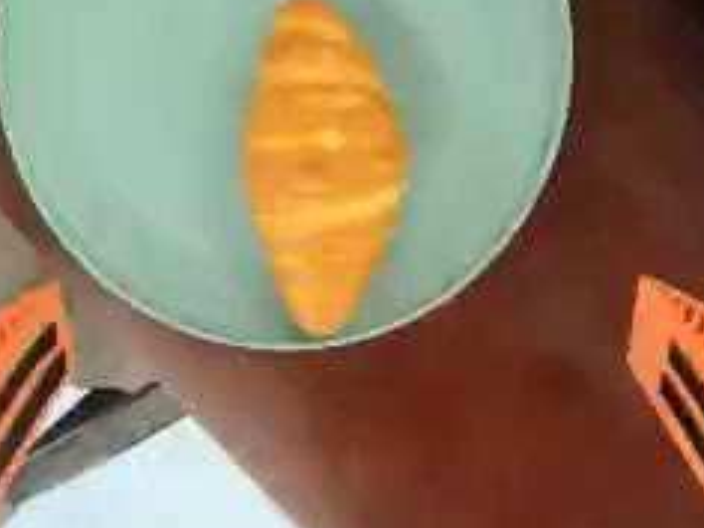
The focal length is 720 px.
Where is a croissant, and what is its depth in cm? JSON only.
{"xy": [326, 153], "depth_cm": 28.4}
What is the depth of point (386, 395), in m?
0.342
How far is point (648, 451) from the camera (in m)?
0.328
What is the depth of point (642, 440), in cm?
32.7
